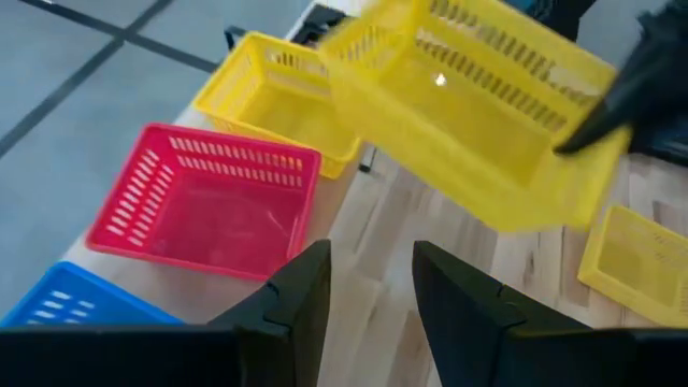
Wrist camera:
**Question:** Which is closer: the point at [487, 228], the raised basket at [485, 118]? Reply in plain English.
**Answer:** Between the point at [487, 228] and the raised basket at [485, 118], the one more in the foreground is the raised basket at [485, 118].

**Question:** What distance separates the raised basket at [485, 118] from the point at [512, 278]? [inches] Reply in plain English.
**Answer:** As the crow flies, the raised basket at [485, 118] to the point at [512, 278] is 11.4 in.

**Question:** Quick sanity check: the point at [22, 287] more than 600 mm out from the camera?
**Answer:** Yep

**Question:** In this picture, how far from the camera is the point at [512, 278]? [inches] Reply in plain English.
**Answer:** The point at [512, 278] has a depth from the camera of 18.6 in.

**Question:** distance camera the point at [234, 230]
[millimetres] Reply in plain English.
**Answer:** The point at [234, 230] sits 315 mm from the camera.

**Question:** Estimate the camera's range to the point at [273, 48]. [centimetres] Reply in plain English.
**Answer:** Relative to the camera, the point at [273, 48] sits at a depth of 38.7 cm.

